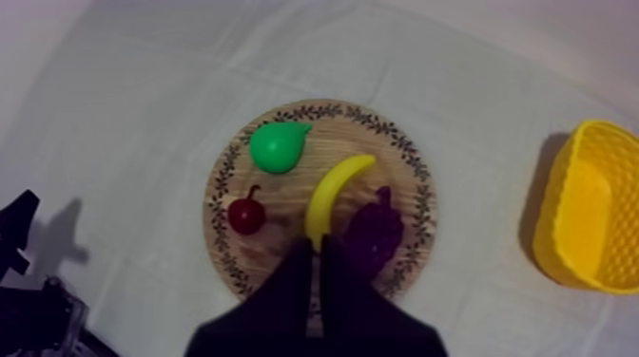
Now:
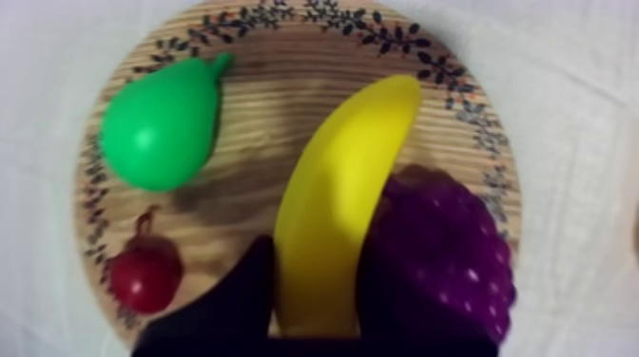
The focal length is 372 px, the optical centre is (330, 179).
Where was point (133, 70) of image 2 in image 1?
[263, 122]
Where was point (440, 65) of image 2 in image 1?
[401, 140]
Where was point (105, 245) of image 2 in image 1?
[222, 201]
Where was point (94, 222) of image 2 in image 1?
[220, 189]
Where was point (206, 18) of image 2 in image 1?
[303, 107]
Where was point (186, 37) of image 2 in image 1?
[292, 113]
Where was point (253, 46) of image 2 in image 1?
[322, 123]
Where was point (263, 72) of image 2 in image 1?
[325, 135]
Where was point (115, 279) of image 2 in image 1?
[231, 210]
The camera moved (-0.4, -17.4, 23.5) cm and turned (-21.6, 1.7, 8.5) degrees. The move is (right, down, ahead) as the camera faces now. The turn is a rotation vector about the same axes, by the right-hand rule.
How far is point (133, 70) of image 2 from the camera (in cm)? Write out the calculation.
Same point in image 1: (263, 122)
Lens distortion: too large to triangulate
Estimated depth ~ 21.0 cm
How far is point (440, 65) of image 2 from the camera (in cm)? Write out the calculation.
Same point in image 1: (401, 140)
Lens distortion: too large to triangulate
Estimated depth ~ 20.1 cm
